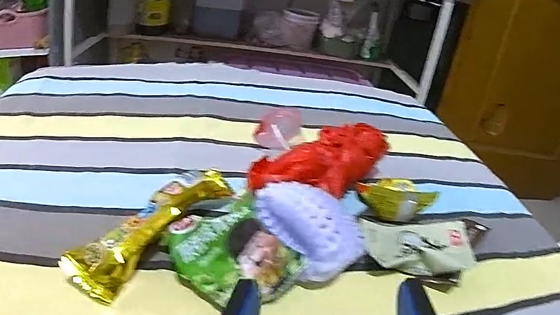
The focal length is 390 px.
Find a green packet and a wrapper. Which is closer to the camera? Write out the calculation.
Green packet: at (218, 251), depth ≈ 20.3 cm
Wrapper: at (100, 265), depth ≈ 17.4 cm
Depths: 17.4 < 20.3
Closer: wrapper
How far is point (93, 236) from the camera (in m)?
0.212
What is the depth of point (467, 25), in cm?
104.3
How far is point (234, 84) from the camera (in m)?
0.467
